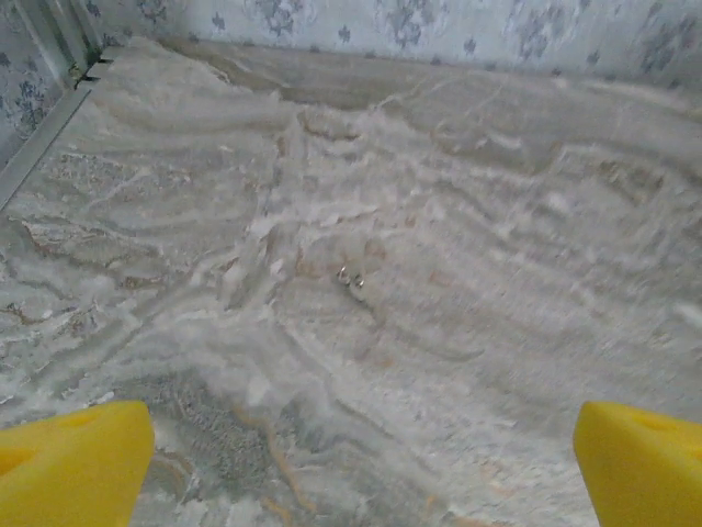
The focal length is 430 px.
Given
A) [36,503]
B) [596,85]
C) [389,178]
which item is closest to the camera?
[36,503]

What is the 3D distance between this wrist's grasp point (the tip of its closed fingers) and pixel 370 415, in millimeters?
125

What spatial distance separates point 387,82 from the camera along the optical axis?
0.378 metres

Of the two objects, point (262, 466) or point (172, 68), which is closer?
point (262, 466)

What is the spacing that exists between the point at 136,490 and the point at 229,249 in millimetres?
186

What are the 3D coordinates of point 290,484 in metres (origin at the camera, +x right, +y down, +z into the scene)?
(-0.030, 0.099, 0.192)

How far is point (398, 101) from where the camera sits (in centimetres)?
36.3

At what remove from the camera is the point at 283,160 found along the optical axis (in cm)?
31.3

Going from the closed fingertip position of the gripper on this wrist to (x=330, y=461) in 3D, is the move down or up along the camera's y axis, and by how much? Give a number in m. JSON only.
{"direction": "down", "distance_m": 0.056}

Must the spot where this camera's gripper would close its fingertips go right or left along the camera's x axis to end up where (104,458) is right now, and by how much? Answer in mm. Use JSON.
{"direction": "left", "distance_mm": 48}

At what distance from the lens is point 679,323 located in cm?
25.3

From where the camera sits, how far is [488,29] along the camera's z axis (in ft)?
1.252

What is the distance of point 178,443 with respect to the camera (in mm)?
199

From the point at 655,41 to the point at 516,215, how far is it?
244 mm

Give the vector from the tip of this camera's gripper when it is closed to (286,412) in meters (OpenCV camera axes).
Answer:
(-0.035, 0.037, 0.117)

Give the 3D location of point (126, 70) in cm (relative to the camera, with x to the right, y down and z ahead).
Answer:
(-19.7, -16.5, 36.5)

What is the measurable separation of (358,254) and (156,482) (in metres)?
0.158

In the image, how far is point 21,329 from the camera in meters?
0.225

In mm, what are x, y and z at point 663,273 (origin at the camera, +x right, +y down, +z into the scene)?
(198, 6, 274)

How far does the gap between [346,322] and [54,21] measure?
388 millimetres

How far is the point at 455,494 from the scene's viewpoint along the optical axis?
193mm

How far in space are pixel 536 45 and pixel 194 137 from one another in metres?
0.313

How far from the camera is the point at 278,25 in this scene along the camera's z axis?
392 millimetres

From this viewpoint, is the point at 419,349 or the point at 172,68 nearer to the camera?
the point at 419,349

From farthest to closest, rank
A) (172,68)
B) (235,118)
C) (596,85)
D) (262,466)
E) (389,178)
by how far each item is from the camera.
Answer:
(596,85)
(172,68)
(235,118)
(389,178)
(262,466)

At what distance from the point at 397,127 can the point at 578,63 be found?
202 mm
